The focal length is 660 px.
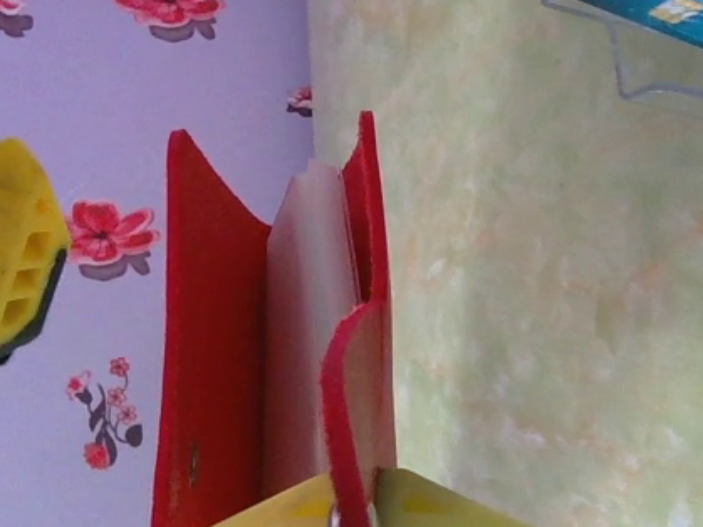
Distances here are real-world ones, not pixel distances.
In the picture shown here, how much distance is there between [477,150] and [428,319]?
0.11 meters

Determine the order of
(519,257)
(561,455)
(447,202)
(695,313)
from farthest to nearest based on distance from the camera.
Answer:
(447,202), (519,257), (561,455), (695,313)

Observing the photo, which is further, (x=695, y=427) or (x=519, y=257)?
(x=519, y=257)

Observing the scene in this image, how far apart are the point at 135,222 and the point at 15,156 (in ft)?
1.78

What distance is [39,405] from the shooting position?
0.68m

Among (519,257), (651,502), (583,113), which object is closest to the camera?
(651,502)

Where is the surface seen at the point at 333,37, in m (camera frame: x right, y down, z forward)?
(-0.016, -0.203, 0.582)

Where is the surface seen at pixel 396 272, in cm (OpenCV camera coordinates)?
(3.1, 0.6, 44.5)

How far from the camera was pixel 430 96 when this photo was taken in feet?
1.22

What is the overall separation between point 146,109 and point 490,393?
0.55 metres

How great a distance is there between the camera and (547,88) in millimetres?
258

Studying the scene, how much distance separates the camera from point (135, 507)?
69.5 cm

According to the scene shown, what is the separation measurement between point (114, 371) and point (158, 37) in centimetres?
37.2

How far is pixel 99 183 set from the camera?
0.70 meters

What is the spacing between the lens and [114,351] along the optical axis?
699mm

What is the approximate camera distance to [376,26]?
46.3cm

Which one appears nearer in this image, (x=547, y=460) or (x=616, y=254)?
(x=616, y=254)

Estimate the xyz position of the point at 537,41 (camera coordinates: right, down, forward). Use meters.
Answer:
(0.076, -0.091, 0.264)

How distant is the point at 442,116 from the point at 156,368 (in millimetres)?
478

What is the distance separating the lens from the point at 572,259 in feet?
0.81

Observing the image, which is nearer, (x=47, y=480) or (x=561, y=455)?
(x=561, y=455)

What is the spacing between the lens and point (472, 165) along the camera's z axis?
1.071 ft

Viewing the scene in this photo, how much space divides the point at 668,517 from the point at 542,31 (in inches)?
7.20
